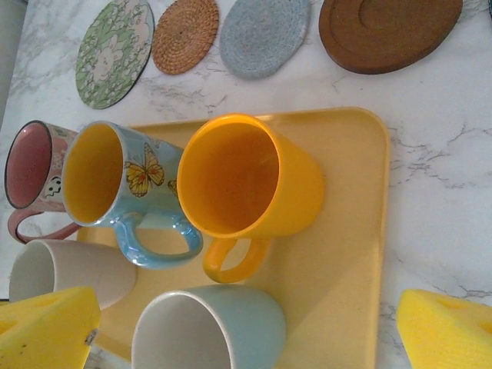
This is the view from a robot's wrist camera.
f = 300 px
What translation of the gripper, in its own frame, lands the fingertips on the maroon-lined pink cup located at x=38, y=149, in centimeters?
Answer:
Go 22.3 centimeters to the left, 2.5 centimeters down and 23.4 centimeters forward.
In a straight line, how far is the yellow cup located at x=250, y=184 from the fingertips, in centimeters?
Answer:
Approximately 19.4 centimeters.
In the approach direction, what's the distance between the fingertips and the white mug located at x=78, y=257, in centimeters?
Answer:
Something like 16.5 centimeters.
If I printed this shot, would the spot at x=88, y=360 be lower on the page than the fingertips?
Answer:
Yes.
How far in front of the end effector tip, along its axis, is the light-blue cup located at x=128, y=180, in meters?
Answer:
0.132 meters along the approach axis.
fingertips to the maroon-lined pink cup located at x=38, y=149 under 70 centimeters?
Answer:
yes
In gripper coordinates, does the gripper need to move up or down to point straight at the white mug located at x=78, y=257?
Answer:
To aim directly at the white mug located at x=78, y=257, the end effector must shift, in its own frame, down.
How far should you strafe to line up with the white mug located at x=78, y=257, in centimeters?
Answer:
Should be 16.5 centimeters to the left.
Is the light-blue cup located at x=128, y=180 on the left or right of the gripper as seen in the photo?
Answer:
Left, as far as I can tell.
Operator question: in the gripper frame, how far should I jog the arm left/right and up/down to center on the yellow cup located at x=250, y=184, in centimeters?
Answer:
The in-plane displacement from the gripper axis to the yellow cup located at x=250, y=184 amounts to 0.1 centimeters to the right and 4.5 centimeters down.
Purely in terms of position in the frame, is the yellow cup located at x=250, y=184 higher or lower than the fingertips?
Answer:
The yellow cup located at x=250, y=184 is higher in the frame.
